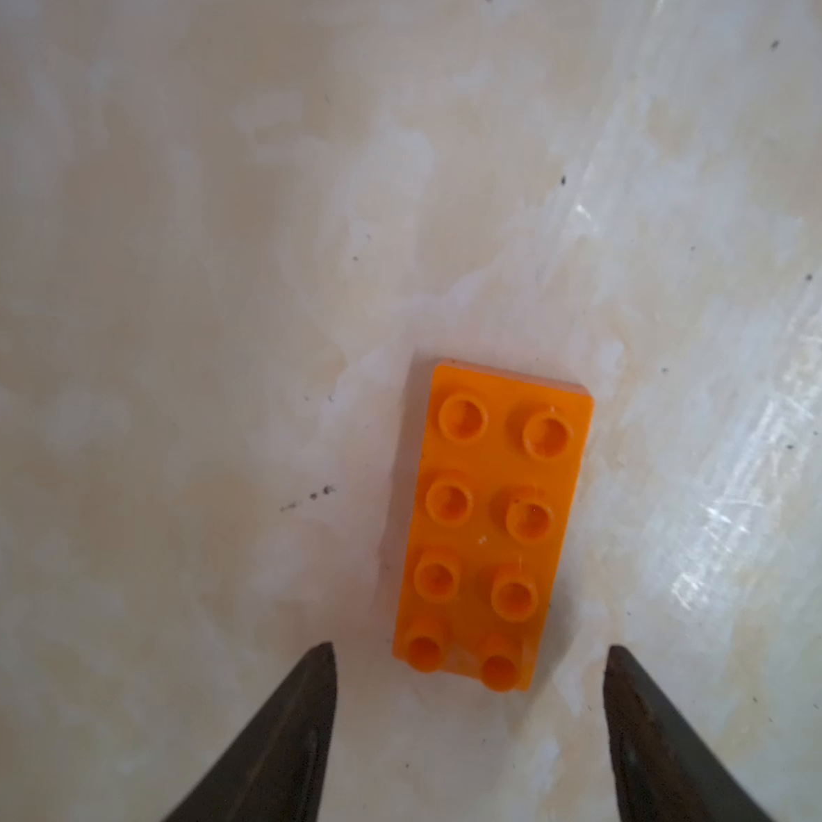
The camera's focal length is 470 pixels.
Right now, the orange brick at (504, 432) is 46 millimetres from the gripper tips.
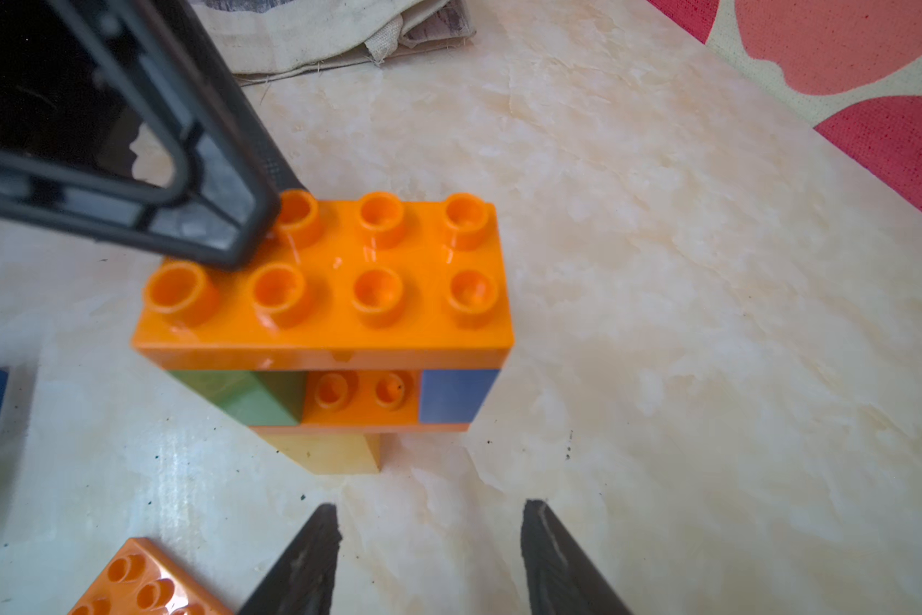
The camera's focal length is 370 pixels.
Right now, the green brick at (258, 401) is 52 millimetres from the gripper tips.
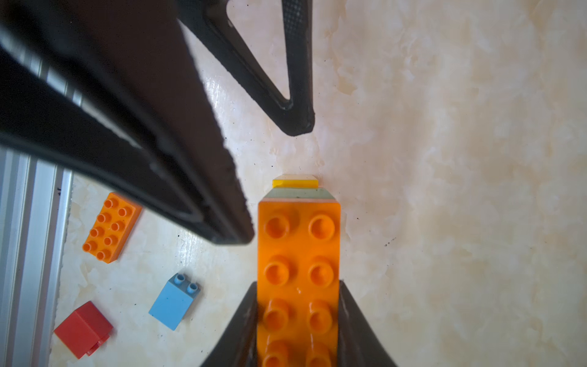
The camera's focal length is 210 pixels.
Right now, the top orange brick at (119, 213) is 214 millimetres from the gripper tips.
